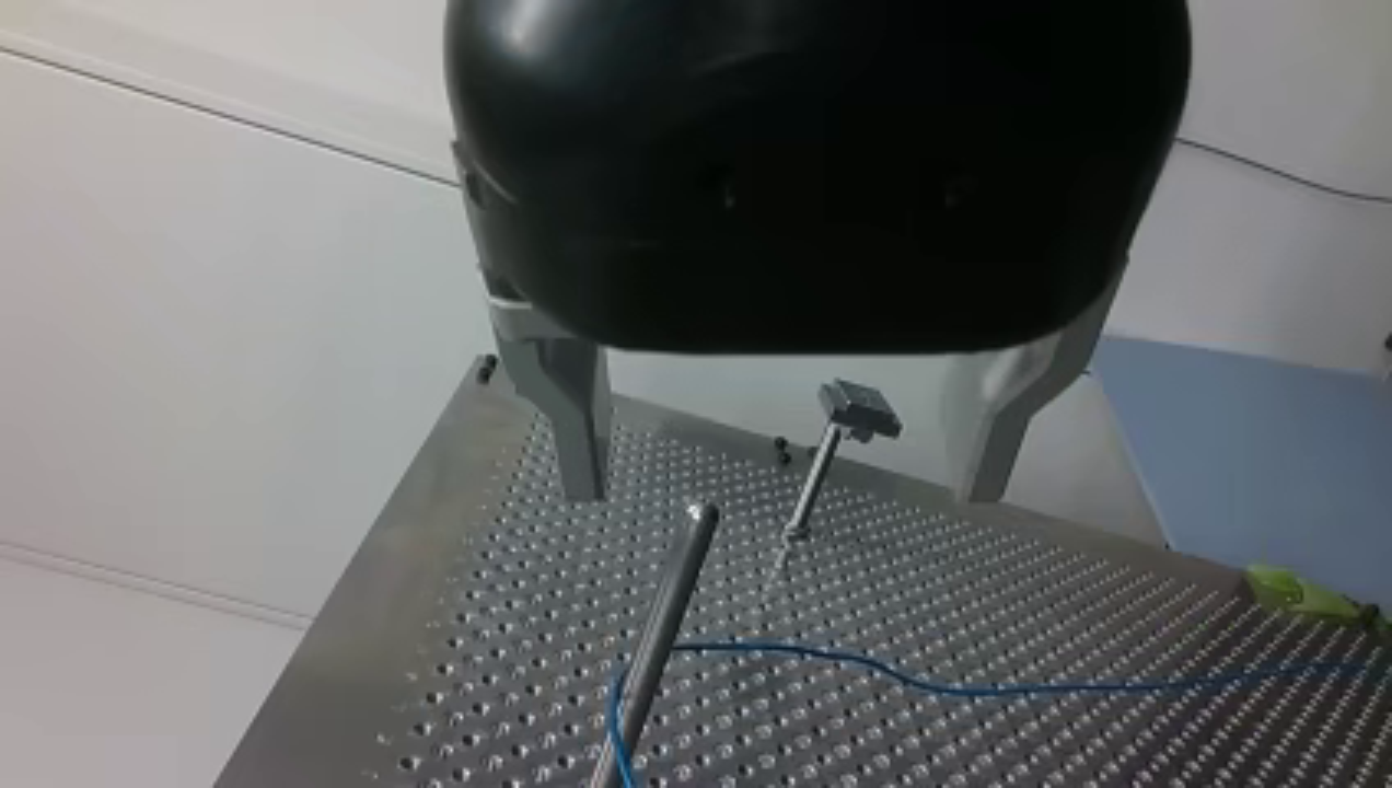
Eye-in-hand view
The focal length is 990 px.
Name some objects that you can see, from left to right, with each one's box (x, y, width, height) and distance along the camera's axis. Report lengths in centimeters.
- metal rod: [591, 506, 128, 282], 31.6 cm
- metal post with clamp: [778, 381, 125, 187], 59.8 cm
- metal rod: [781, 424, 59, 121], 67.1 cm
- green clamp: [1248, 565, 144, 69], 86.0 cm

